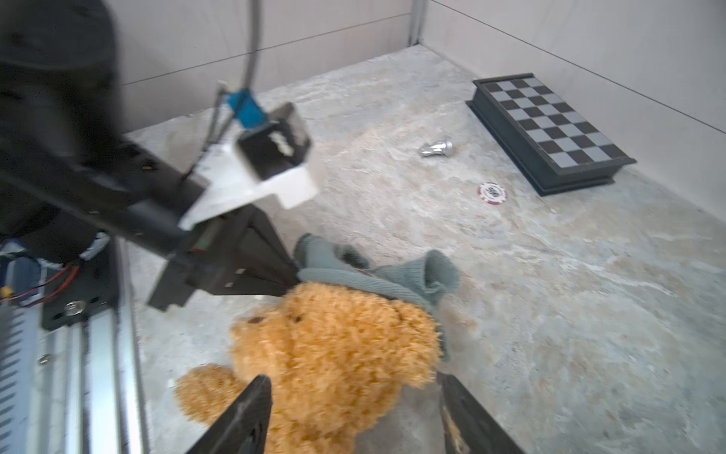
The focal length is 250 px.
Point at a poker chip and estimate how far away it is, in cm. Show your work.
Location: (492, 193)
Edges: (478, 193), (506, 193)
Apparent span = 506 - 478 = 28 px
Physical span ≈ 4.1 cm
Depth = focal length * physical span / apparent span = 250 * 4.1 / 28 = 36.6 cm
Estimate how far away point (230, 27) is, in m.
0.504
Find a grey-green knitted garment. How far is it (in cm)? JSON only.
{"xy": [419, 281], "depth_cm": 21.8}
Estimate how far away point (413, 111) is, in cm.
50.0
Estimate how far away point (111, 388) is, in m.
0.253
